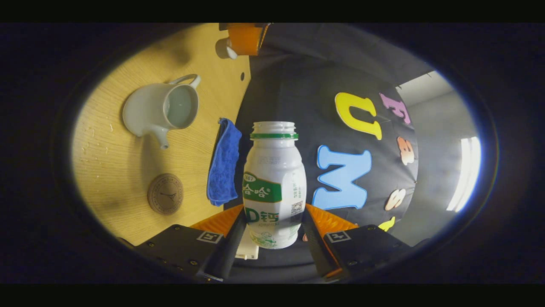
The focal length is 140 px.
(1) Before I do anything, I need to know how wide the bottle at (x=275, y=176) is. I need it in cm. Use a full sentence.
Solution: The bottle at (x=275, y=176) is approximately 5.4 cm in width.
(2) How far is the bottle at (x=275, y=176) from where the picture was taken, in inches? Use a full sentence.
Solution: The bottle at (x=275, y=176) appears at a camera distance of 4.0 in.
